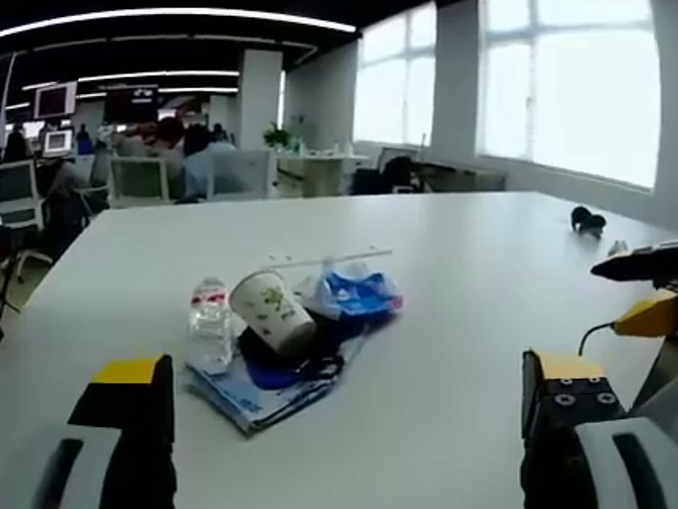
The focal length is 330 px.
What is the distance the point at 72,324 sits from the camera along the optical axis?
350 millimetres

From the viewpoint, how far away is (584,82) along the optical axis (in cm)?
174.8

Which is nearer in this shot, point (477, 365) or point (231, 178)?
point (477, 365)

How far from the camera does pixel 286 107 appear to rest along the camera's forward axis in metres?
5.901

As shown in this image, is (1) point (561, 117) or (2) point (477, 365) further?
(1) point (561, 117)

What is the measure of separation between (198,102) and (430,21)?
4312mm

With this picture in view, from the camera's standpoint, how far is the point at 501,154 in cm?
265.6

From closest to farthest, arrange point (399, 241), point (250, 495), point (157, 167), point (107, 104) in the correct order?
point (250, 495) → point (399, 241) → point (157, 167) → point (107, 104)

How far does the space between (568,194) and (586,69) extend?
39.19 inches

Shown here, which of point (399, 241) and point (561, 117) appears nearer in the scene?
point (399, 241)

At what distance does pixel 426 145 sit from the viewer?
348.4 cm

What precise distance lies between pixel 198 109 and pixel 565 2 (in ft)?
19.124

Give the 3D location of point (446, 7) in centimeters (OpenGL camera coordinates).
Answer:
(115.5, 255.7, -265.2)

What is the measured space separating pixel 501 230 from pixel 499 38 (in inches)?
98.38

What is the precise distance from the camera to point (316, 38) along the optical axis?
4.838 m

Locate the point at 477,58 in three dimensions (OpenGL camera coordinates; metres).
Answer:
(1.330, 1.804, -2.545)

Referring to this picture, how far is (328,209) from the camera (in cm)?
109.2

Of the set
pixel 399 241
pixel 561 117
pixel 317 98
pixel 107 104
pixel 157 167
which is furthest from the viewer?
pixel 317 98

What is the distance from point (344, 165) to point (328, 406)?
3378 millimetres

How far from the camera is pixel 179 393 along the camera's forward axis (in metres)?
0.290

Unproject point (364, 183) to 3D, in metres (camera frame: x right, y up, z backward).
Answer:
(0.241, 0.655, -3.014)

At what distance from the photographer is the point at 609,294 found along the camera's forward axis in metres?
0.510

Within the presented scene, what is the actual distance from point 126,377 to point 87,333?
0.376 meters
